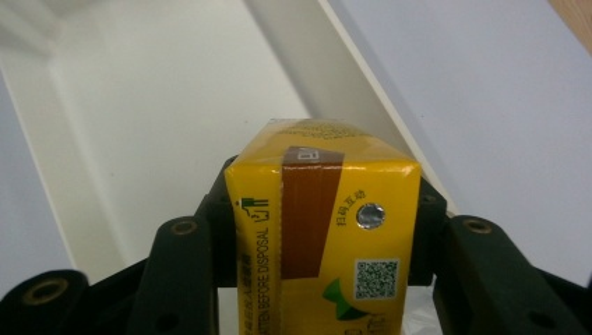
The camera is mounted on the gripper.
> Guess how far pixel (126, 177) is from the lens.
1) 11.1 centimetres
2) 95.5 centimetres
3) 22.7 centimetres
4) 46.6 centimetres
3
> Guess how far pixel (379, 232) is from the lens.
1) 3.4 centimetres
2) 7.1 centimetres
2
> Guess how far pixel (436, 251) is from the lens.
1) 24.7 centimetres
2) 7.8 centimetres
3) 13.9 centimetres
4) 4.4 centimetres
2
> Guess how far pixel (236, 134) is from the lens.
1) 7.2 centimetres
2) 13.0 centimetres
3) 23.5 centimetres
4) 42.6 centimetres
3
> Guess how far pixel (236, 106) is from the lens.
1) 11.3 centimetres
2) 24.0 centimetres
3) 107.6 centimetres
4) 50.8 centimetres
2
> Guess how far pixel (259, 158) is from the lens.
1) 11.6 centimetres
2) 7.3 centimetres
2
